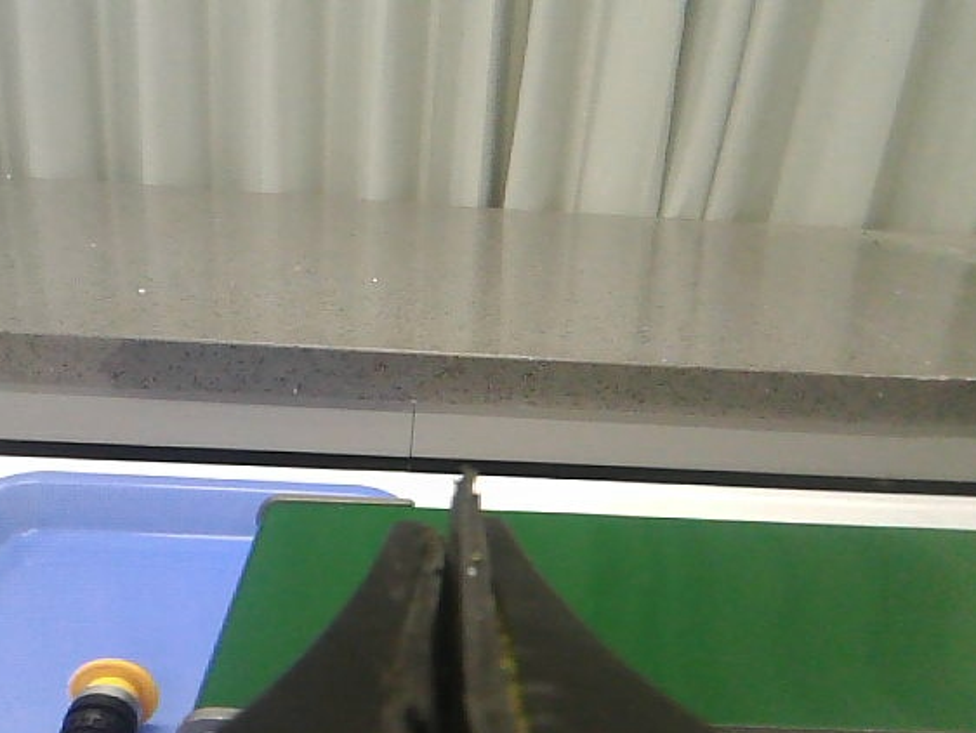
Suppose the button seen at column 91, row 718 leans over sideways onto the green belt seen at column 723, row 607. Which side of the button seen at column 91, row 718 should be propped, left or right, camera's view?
right
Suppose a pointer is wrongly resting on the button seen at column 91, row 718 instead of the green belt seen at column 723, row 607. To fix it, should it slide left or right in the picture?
right
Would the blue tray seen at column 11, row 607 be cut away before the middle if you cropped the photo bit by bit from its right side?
no
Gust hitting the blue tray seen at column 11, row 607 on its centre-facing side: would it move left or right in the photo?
left
